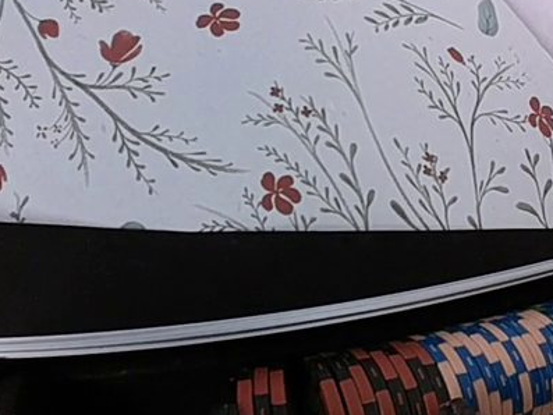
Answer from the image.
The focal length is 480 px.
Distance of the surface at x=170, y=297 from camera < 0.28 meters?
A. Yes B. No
A. Yes
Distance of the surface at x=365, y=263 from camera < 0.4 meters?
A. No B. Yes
B. Yes
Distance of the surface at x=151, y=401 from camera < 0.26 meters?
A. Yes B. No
A. Yes
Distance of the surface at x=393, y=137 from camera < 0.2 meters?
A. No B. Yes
B. Yes
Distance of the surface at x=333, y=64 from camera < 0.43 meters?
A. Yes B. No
A. Yes
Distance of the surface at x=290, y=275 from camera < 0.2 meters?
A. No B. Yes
B. Yes
